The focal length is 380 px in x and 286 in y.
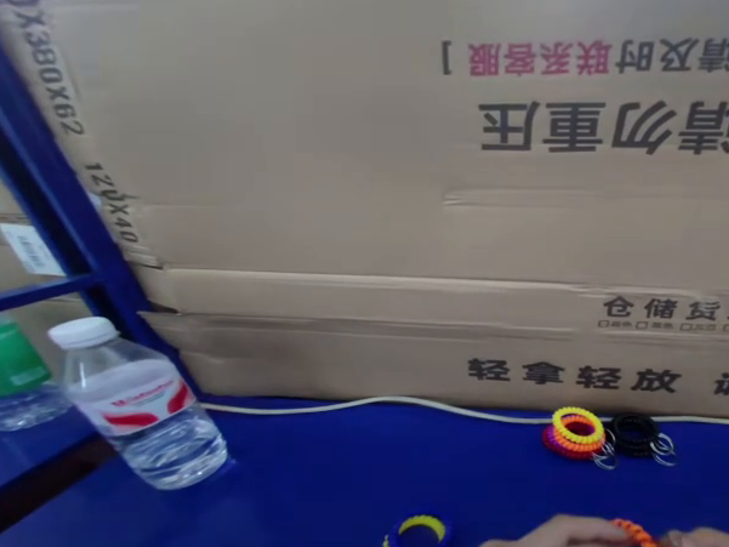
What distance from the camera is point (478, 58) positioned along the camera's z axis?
26.4cm

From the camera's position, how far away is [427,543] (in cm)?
29.9

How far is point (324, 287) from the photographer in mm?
407

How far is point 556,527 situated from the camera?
7.91 inches

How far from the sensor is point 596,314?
303 millimetres

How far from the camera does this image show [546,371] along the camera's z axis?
375mm

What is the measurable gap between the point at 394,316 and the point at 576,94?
0.989 ft

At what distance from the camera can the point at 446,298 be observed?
0.364m

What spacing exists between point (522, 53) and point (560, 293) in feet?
0.788

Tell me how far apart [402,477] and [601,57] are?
0.558m

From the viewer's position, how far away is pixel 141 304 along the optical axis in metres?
0.556

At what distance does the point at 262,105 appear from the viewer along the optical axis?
368 mm

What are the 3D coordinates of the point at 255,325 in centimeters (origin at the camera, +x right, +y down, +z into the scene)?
(-10.1, 7.4, 48.2)

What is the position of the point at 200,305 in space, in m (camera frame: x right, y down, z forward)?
(-0.152, 0.046, 0.495)

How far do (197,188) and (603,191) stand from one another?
1.155 ft

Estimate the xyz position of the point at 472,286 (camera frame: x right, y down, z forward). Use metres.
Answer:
(0.095, 0.016, 0.341)
